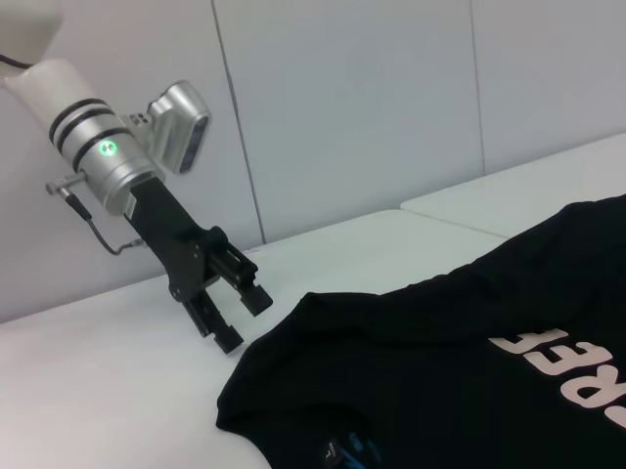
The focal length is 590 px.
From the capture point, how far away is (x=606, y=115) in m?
1.030

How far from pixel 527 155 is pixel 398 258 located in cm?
44.1

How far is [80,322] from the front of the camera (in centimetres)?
63.7

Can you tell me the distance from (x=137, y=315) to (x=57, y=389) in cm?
14.4

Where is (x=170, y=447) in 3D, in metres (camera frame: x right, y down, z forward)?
(-0.097, 0.138, 0.389)

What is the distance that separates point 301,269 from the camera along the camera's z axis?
2.234 ft

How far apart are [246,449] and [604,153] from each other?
2.619 feet

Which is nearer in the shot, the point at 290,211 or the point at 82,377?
the point at 82,377

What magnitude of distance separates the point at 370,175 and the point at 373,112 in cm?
9.0

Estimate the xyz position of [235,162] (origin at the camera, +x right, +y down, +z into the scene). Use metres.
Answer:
(-0.110, -0.096, 0.777)

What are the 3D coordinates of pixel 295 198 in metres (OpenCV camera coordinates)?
(-0.032, -0.052, 0.826)

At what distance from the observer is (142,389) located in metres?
0.471

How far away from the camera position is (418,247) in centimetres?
68.1

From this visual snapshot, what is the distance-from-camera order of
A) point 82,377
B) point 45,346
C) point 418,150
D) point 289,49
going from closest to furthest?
point 82,377
point 45,346
point 289,49
point 418,150

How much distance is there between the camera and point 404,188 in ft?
2.949

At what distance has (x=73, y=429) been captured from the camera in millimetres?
432

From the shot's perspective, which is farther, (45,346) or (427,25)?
(427,25)

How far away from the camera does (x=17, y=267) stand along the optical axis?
68.9 centimetres

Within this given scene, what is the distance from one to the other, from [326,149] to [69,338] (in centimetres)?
41.3

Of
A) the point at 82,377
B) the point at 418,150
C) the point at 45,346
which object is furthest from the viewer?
the point at 418,150

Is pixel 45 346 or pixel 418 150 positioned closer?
pixel 45 346

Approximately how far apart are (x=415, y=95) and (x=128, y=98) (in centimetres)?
40.2

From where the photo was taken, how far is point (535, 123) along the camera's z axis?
0.973 meters
